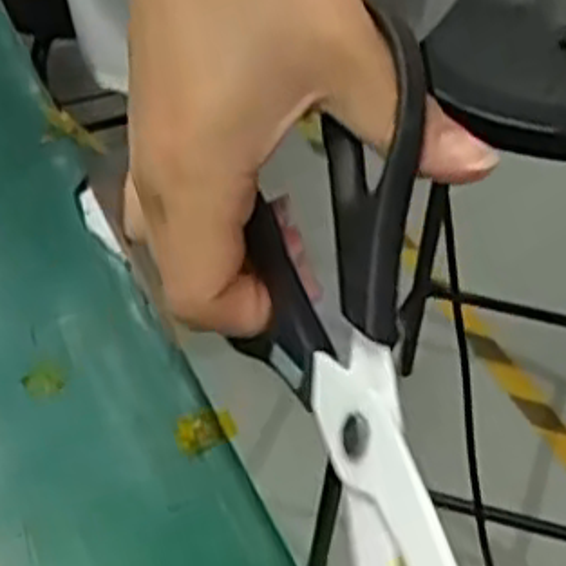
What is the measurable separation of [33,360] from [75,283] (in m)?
0.044

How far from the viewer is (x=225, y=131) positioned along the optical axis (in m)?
0.270

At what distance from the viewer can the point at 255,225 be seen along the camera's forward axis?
292 mm

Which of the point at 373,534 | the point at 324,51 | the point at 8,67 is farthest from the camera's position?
the point at 8,67

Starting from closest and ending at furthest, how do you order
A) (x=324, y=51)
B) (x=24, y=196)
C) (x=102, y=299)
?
(x=324, y=51) → (x=102, y=299) → (x=24, y=196)

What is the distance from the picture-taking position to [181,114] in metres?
0.274

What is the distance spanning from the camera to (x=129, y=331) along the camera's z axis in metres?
0.356

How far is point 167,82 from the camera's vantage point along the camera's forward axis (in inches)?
11.01

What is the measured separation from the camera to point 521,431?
4.330 ft

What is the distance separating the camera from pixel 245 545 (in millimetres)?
281

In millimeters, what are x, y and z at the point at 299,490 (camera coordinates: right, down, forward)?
(19, 247, 1214)

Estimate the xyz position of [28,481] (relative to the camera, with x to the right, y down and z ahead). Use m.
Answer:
(-0.074, 0.058, 0.304)

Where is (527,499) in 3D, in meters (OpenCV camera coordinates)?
(0.307, 0.273, 1.267)

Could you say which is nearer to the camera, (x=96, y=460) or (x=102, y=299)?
(x=96, y=460)

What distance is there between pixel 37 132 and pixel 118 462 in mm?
202

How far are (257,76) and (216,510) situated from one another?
0.396 ft

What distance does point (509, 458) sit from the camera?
4.246 feet

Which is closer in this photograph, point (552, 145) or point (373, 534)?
point (373, 534)

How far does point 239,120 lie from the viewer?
0.270 m

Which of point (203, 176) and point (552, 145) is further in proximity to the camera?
point (552, 145)

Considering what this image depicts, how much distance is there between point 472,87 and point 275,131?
47.5 centimetres

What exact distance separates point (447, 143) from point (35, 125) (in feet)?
0.854

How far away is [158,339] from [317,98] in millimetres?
117
